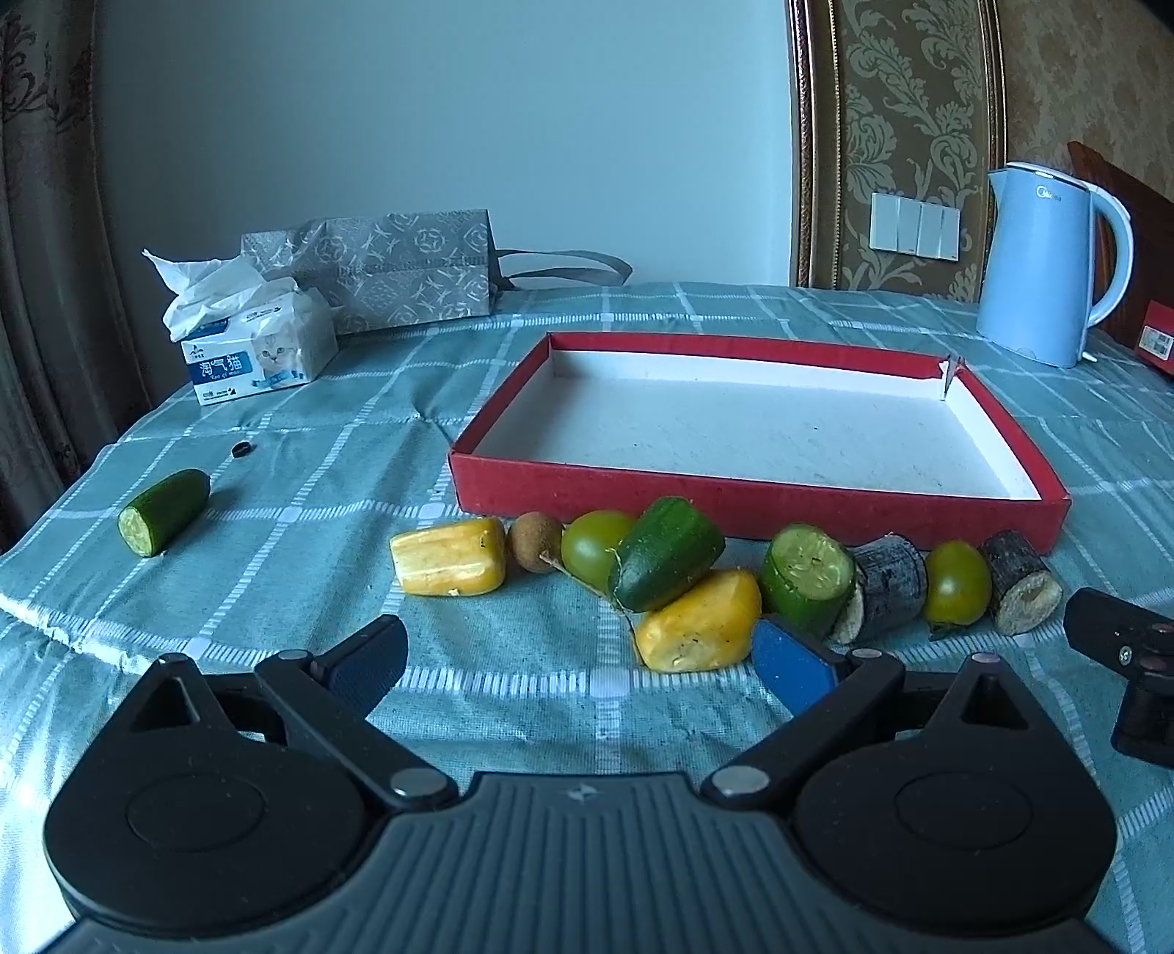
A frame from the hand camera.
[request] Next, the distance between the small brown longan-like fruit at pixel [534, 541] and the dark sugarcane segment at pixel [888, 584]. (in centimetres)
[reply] Around 13.8 cm.
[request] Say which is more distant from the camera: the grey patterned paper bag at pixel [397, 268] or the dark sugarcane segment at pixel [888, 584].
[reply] The grey patterned paper bag.
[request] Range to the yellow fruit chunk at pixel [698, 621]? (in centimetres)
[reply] Around 17.5 cm.
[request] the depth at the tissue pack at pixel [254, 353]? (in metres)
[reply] Around 0.417 m.
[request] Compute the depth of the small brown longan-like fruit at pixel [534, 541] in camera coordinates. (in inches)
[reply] Around 8.7 in.
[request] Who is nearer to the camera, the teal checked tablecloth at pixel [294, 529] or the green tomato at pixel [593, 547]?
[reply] The green tomato.
